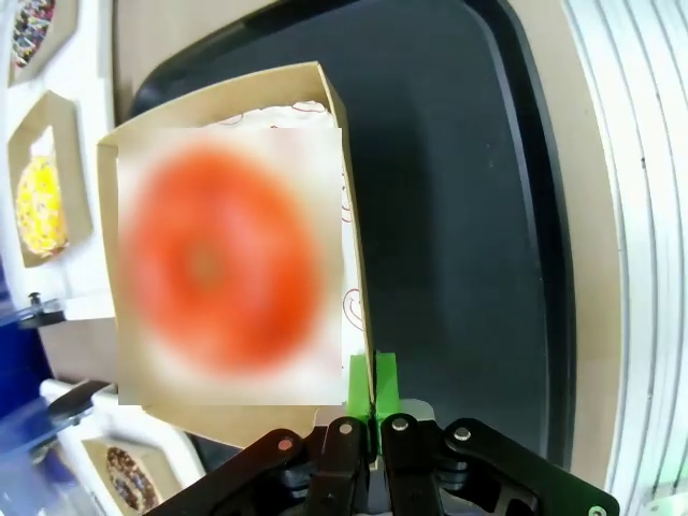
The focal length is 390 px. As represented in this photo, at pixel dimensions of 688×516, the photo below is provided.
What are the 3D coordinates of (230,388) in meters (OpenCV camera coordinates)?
(-0.047, 0.052, 0.152)

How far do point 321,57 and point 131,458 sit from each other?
377 mm

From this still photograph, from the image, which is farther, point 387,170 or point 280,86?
point 387,170

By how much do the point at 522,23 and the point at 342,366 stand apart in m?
0.183

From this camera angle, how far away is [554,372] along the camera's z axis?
18.1 centimetres

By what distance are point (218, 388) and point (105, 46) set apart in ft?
0.953

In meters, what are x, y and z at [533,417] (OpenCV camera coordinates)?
(0.107, 0.087, 0.190)

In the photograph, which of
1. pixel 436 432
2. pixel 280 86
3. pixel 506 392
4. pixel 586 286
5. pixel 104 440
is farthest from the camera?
pixel 104 440

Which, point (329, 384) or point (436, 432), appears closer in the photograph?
point (436, 432)

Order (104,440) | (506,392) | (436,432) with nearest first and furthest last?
(436,432)
(506,392)
(104,440)

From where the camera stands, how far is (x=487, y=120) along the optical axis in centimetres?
17.4

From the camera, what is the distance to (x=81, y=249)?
30.5cm

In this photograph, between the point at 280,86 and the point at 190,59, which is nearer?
the point at 280,86

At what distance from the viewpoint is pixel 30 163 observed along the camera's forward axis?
277mm

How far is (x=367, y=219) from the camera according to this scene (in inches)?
8.07

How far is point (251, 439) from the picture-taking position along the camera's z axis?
15.7 cm

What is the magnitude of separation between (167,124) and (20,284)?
43.0 centimetres

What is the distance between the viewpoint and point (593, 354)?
0.565ft

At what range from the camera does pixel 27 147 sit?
31.3 cm

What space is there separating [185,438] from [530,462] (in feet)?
0.879

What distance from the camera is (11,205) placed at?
363mm

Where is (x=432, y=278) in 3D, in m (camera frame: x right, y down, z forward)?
(0.046, 0.008, 0.198)

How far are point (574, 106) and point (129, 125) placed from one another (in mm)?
206
